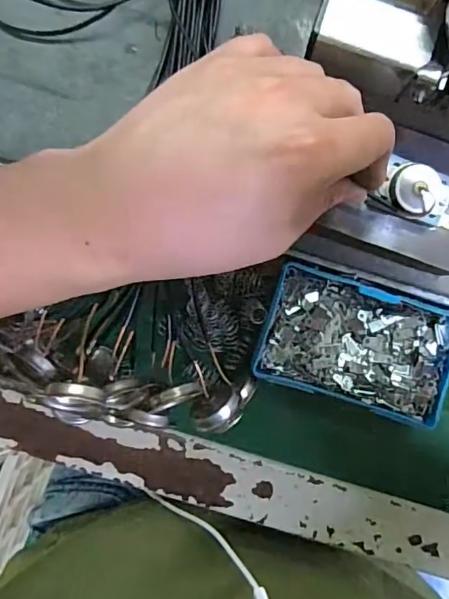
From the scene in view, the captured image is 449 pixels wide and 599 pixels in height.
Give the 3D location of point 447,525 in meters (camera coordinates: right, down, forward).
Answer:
(0.139, 0.140, 0.321)

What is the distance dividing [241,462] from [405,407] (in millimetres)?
105

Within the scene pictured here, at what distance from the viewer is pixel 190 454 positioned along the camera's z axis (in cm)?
32.2

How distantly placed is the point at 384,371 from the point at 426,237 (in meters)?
0.088

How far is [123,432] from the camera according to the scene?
1.060ft

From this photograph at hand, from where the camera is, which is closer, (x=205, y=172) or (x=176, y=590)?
(x=205, y=172)

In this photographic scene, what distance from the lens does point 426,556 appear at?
32.2cm

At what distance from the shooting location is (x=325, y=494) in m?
0.323

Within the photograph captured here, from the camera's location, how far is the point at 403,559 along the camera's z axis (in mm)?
322

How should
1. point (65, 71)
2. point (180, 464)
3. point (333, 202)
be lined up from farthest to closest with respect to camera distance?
point (180, 464) → point (65, 71) → point (333, 202)

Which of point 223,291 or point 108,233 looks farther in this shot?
point 223,291

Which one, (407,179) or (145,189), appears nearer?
(145,189)

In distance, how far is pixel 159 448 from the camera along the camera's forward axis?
12.67 inches

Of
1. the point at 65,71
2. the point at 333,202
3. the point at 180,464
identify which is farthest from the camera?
the point at 180,464

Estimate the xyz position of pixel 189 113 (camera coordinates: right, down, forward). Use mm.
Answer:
(-12, -65, 177)

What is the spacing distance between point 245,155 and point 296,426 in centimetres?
21.0

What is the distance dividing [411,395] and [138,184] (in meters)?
0.214

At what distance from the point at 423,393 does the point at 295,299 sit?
94 millimetres

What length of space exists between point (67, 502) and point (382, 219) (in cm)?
33.3

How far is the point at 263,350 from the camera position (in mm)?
305

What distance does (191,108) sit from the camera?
178 mm

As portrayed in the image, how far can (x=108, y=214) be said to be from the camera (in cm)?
17.4

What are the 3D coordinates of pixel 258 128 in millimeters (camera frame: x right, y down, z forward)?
(12, -59, 173)
